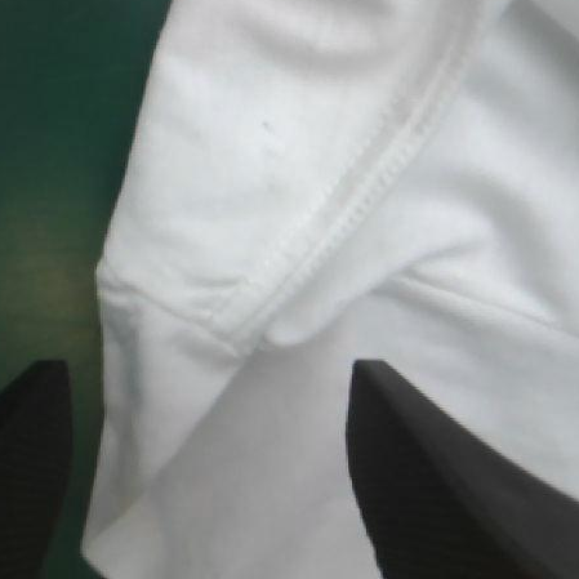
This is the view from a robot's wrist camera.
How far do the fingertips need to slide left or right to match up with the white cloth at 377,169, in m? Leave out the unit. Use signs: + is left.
-0.033
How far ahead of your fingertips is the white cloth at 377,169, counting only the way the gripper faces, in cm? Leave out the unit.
2.5
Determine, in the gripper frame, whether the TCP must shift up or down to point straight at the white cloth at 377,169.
up
